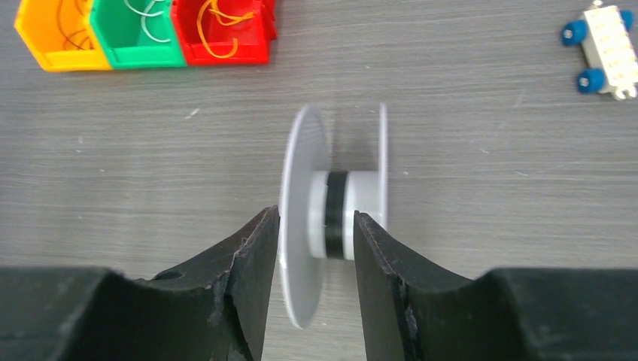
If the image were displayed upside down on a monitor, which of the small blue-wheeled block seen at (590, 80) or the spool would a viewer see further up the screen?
The spool
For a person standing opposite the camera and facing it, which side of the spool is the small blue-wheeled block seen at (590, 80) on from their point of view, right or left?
Left
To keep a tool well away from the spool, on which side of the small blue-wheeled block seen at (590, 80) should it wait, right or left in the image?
Right
